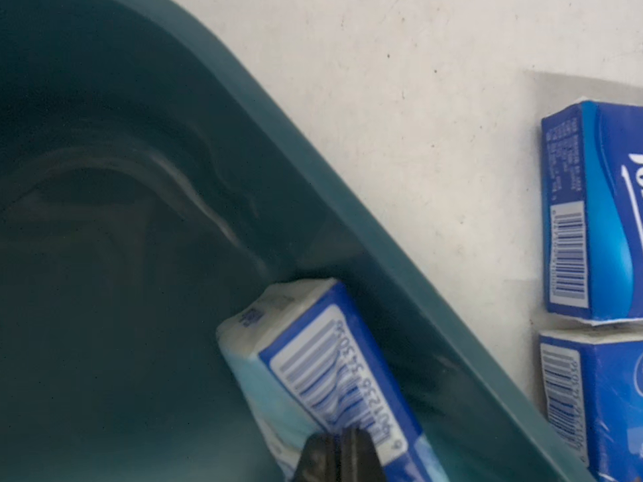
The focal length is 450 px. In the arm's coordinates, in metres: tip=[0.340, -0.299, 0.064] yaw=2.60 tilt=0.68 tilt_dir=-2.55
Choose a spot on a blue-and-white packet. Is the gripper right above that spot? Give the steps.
Blue-and-white packet: at (330, 368)
Spot straight below the gripper: (279, 391)
Gap right in the picture ~ 0.000 m
Gap up in the picture ~ 0.016 m
Picture right, in the arm's axes = (cos(yaw), sin(yaw)) = (cos(2.60), sin(2.60)) = (-0.857, 0.516)
Picture up, in the arm's axes = (-sin(yaw), cos(yaw)) = (-0.516, -0.857)
Move = gap right * picture right + gap up * picture up = 0.000 * (-0.857, 0.516) + 0.016 * (-0.516, -0.857) = (-0.008, -0.014) m
New position = tip + move = (0.340, -0.299) + (-0.008, -0.014) = (0.332, -0.313) m
Length of the move = sqrt((-0.008)**2 + (-0.014)**2) = 0.016 m
Lined up (within 0.02 m)? 0.016 < 0.02, so yes
